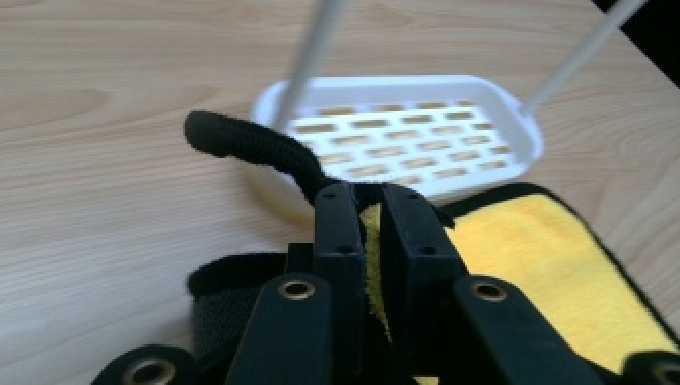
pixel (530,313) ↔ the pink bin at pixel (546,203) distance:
Pink bin not found
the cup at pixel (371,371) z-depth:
Can't see any cup
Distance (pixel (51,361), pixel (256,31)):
7.6 inches
